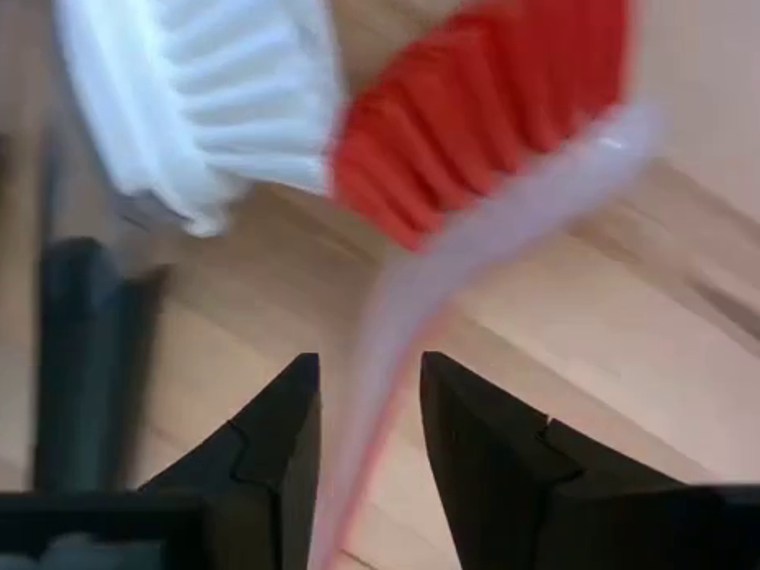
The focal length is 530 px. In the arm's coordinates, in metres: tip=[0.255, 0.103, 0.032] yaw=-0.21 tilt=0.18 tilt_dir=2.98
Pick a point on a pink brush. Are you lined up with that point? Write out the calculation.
Pink brush: pixel (455, 245)
Where the gripper would land: (396, 315)
Gap right in the picture ≈ 0.014 m
Gap up in the picture ≈ 0.020 m
Picture right, in the arm's axes = (cos(yaw), sin(yaw)) = (cos(-0.21), sin(-0.21)) = (0.978, -0.208)
Picture up, in the arm's axes = (-sin(yaw), cos(yaw)) = (0.208, 0.978)
Move = gap right × picture right + gap up × picture up = 0.014 × (0.978, -0.208) + 0.020 × (0.208, 0.978) = (0.018, 0.017) m
New position = tip + move = (0.255, 0.103) + (0.018, 0.017) = (0.273, 0.120) m
Distance to move = √(0.018² + 0.017²) = 0.025 m
Lined up (within 0.02 m)? 0.025 ≥ 0.02, so no
